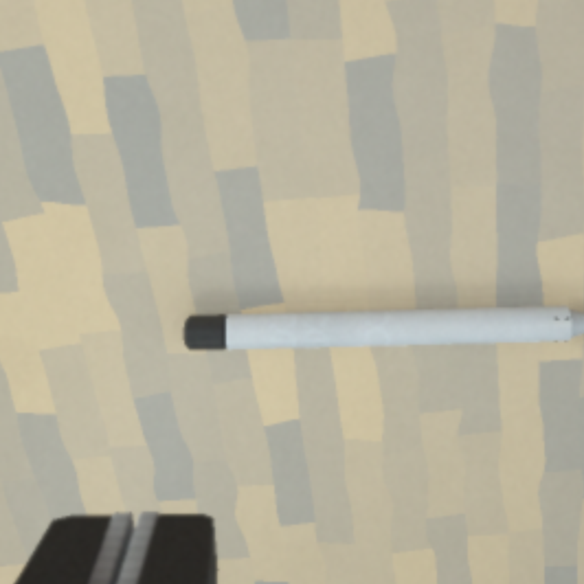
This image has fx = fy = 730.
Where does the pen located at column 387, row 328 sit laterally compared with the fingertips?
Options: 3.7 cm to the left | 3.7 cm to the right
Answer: 3.7 cm to the right
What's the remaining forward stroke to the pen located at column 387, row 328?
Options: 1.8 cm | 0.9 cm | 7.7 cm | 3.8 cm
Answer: 7.7 cm
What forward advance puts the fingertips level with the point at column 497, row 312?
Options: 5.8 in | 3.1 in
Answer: 3.1 in
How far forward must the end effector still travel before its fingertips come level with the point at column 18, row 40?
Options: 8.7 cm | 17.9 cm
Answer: 8.7 cm
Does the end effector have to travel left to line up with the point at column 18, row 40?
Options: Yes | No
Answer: Yes
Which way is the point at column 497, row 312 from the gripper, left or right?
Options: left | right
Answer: right
